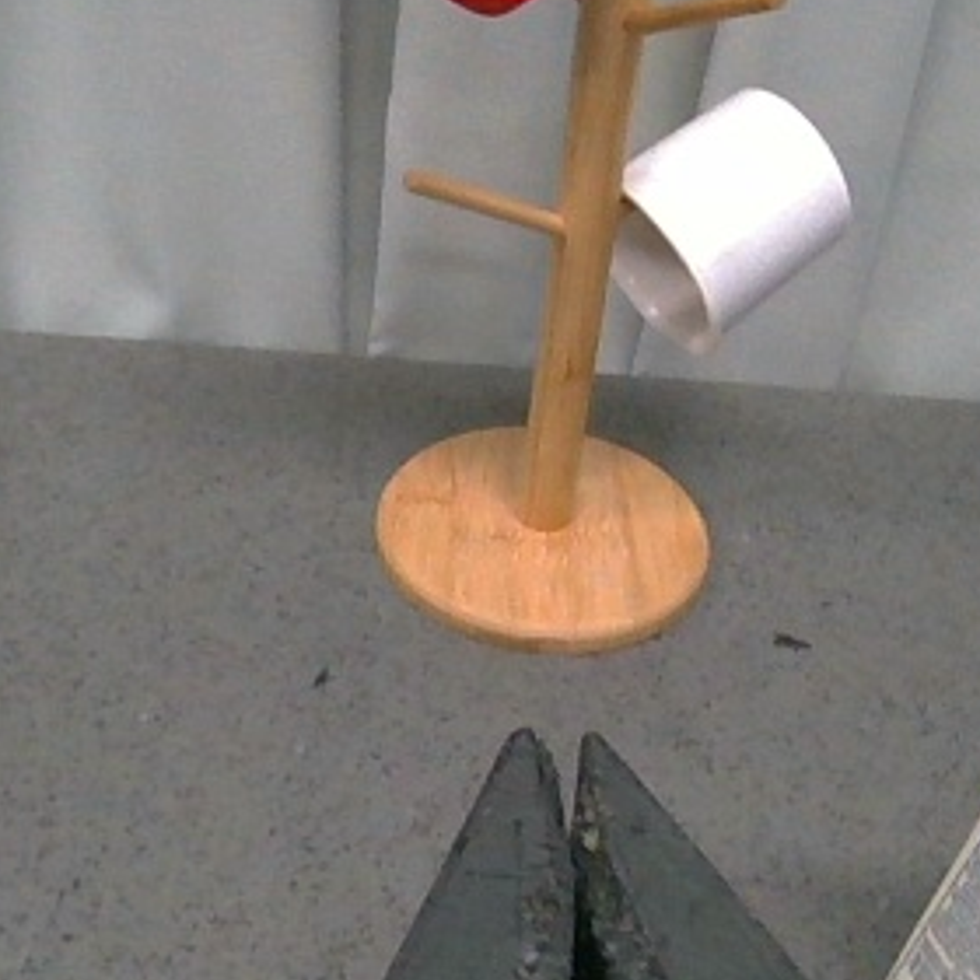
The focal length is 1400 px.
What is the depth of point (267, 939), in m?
0.401
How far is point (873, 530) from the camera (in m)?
0.583
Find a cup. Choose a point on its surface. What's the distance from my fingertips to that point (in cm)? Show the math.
Where the fingertips would meet: pixel (549, 780), depth ≈ 10.2 cm
Cup: pixel (740, 197), depth ≈ 46.3 cm
Forward = object depth - fingertip depth = 46.3 - 10.2 = 36.1 cm
Right of the fingertips ≈ 10.0 cm
Down from the fingertips ≈ -12.7 cm
Straight-line distance = √(forward² + right² + down²) = √(36.1² + 10.0² + (-12.7)²) = 39.6 cm
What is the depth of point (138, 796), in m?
0.442
